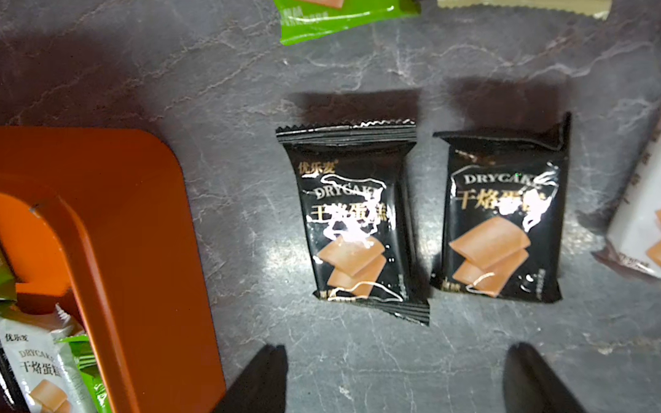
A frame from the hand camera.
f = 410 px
Which is closest to the camera between the spot at pixel x=88, y=88 and the spot at pixel x=35, y=384?
A: the spot at pixel x=88, y=88 B: the spot at pixel x=35, y=384
Answer:
A
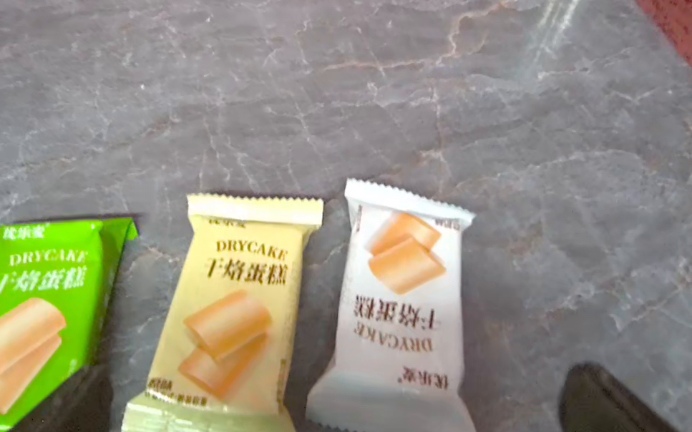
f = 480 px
Which is closest to the camera between the spot at pixel x=340, y=74 and the spot at pixel x=332, y=336?
A: the spot at pixel x=332, y=336 B: the spot at pixel x=340, y=74
Answer:
A
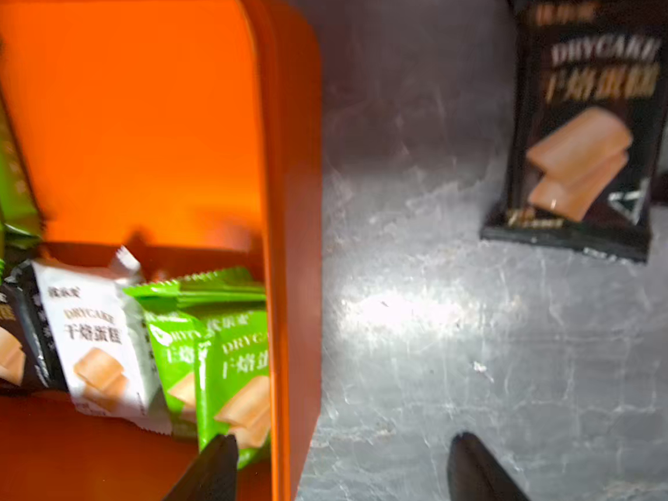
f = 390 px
Which is closest to the camera between the spot at pixel x=92, y=366 and the spot at pixel x=566, y=276?
A: the spot at pixel x=566, y=276 B: the spot at pixel x=92, y=366
Answer:
A
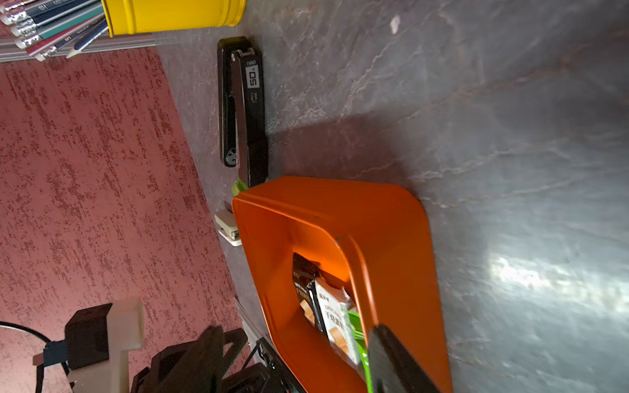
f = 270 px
Which is closest to the camera between the spot at pixel x=354, y=324 and the spot at pixel x=89, y=99?
A: the spot at pixel x=354, y=324 B: the spot at pixel x=89, y=99
Answer:
A
